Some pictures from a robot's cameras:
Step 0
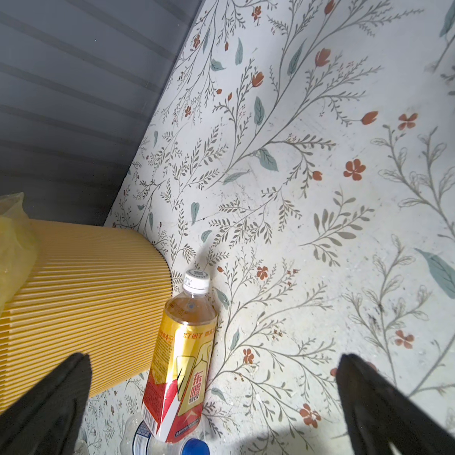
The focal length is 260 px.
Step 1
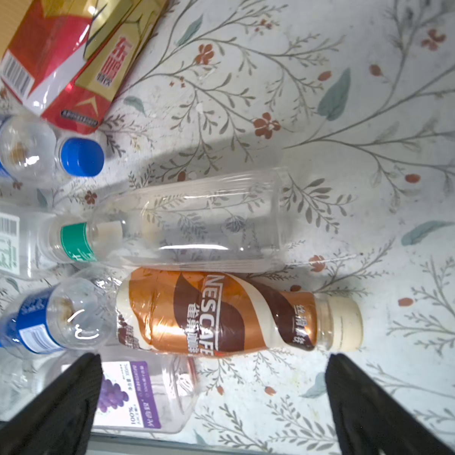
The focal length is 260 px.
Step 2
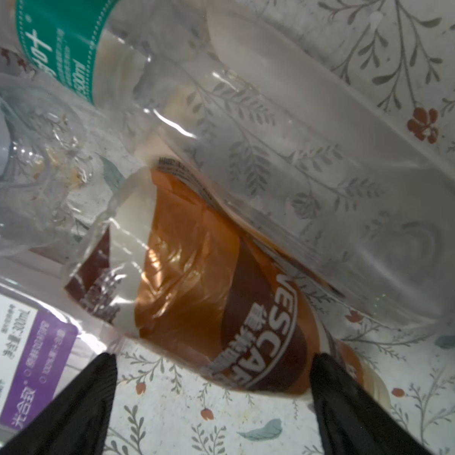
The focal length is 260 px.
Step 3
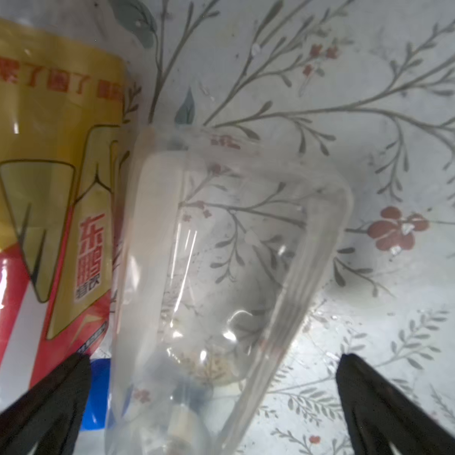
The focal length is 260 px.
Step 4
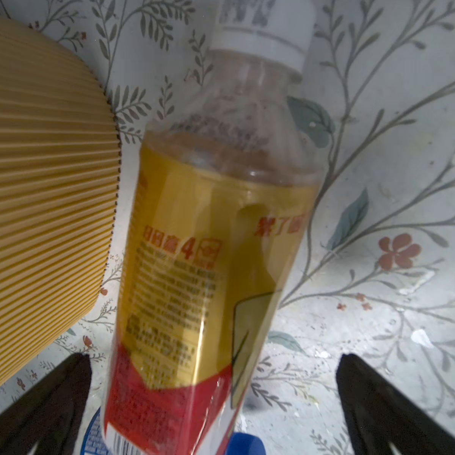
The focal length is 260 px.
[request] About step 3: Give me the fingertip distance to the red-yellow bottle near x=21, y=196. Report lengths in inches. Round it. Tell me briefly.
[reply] The distance from the fingertips to the red-yellow bottle near x=21, y=196 is 3 in.
